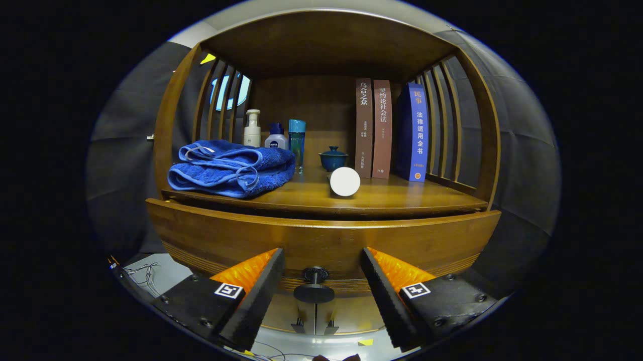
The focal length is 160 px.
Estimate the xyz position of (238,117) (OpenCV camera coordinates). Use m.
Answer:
(-0.294, -0.270, 0.449)

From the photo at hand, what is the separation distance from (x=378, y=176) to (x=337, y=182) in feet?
0.60

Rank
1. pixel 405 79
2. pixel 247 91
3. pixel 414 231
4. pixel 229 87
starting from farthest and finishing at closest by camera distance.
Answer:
pixel 247 91, pixel 405 79, pixel 229 87, pixel 414 231

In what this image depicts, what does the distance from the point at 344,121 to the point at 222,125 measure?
367 mm

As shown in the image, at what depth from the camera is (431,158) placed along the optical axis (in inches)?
13.81

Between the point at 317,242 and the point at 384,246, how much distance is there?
60mm

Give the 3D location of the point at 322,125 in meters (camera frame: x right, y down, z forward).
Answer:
(-0.010, -0.224, 0.490)

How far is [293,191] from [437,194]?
0.23 m

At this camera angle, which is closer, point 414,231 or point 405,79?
point 414,231

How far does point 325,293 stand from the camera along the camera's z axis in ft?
0.33

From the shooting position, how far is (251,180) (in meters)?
0.18

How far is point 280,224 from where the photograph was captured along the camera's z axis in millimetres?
131

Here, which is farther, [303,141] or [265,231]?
[303,141]

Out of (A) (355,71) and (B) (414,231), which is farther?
(A) (355,71)

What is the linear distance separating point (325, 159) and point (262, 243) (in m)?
0.31

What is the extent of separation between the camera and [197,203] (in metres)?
0.18

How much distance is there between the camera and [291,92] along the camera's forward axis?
46.6 centimetres

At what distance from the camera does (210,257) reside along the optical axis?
0.14 m

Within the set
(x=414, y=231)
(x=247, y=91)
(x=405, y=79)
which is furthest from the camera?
(x=247, y=91)

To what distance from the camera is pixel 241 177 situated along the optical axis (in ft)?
0.59

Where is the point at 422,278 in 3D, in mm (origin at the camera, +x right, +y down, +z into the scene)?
(63, 68, 77)

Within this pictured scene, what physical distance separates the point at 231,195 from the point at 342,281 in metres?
0.17

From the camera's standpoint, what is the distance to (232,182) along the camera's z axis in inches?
7.22
